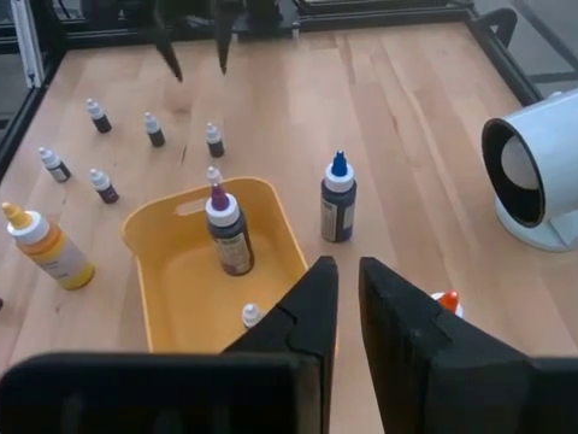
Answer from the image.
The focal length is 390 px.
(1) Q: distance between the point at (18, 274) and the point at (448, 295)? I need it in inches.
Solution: approx. 16.9 in
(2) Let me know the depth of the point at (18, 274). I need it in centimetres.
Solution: approx. 42.8 cm
